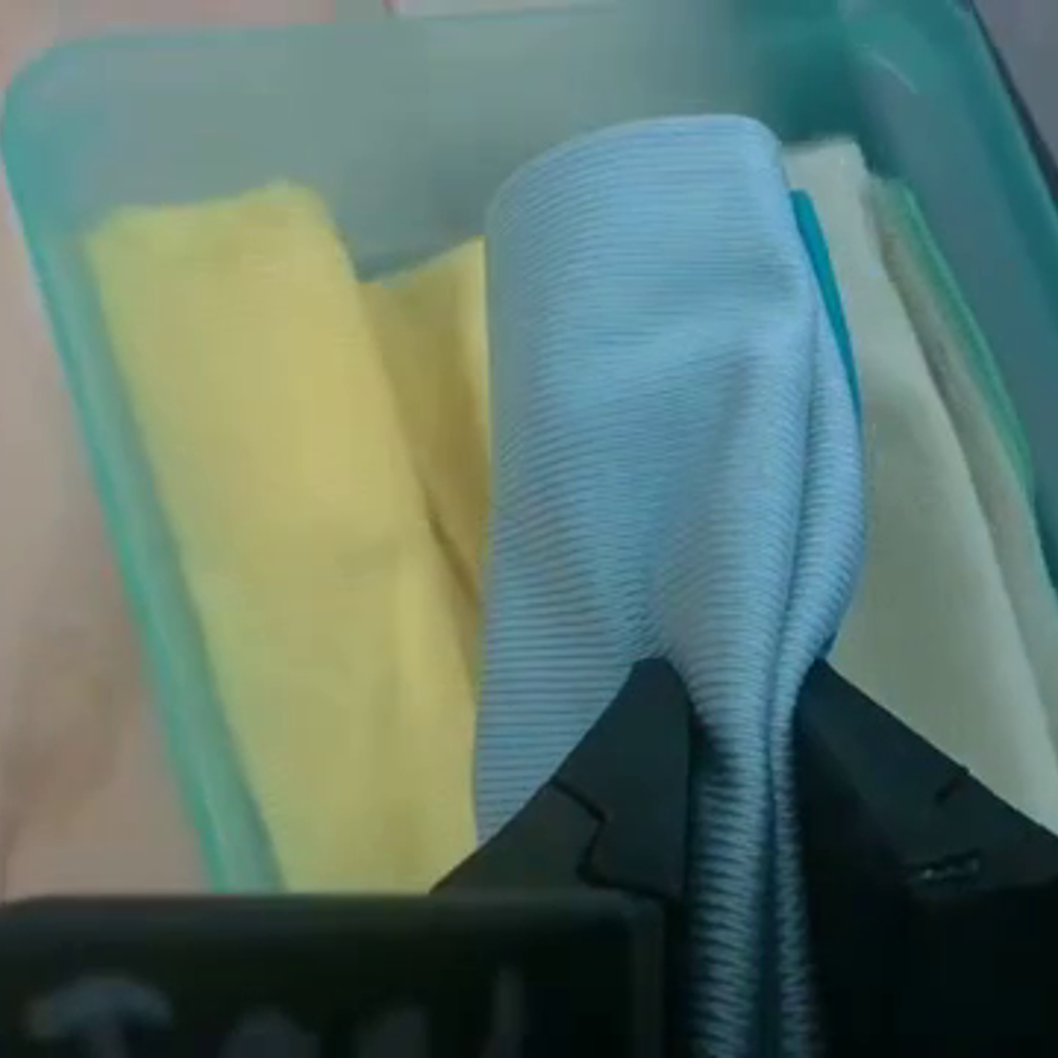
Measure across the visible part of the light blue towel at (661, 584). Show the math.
True span ~ 4.3 cm
Opposite edges: (490, 581), (851, 589)
Span in the image = sqrt((851 - 490)**2 + (589 - 581)**2) = 361 px
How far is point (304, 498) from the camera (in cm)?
16.2
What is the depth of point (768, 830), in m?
0.087
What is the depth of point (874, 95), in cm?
20.8
